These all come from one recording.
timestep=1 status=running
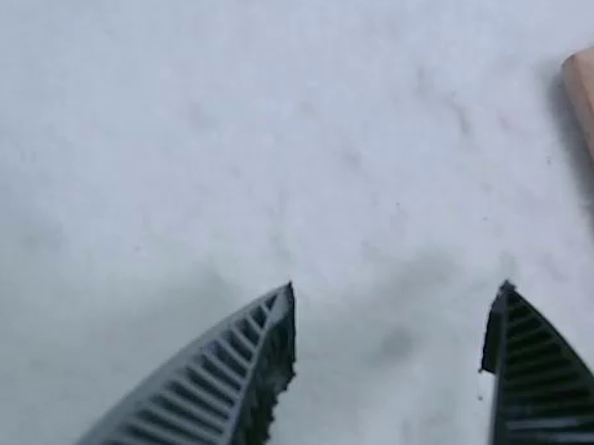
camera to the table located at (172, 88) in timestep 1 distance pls About 16.3 centimeters
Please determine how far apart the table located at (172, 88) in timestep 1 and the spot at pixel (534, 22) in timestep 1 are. About 9.9 centimeters
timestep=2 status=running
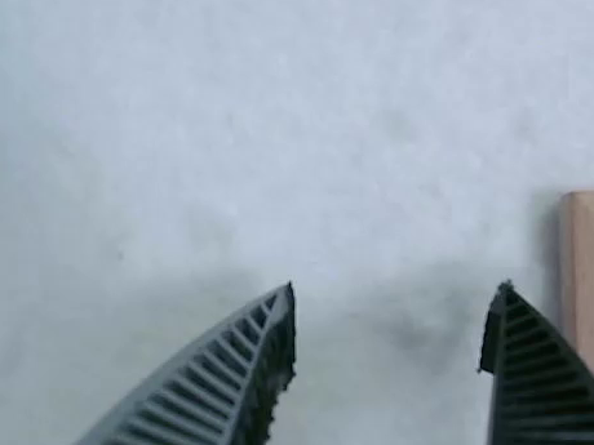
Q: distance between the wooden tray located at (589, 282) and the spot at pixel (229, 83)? About 9.7 centimeters
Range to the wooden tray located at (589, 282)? About 12.5 centimeters
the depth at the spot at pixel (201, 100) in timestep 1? About 16.2 centimeters
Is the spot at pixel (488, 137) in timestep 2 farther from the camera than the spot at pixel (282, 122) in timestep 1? No
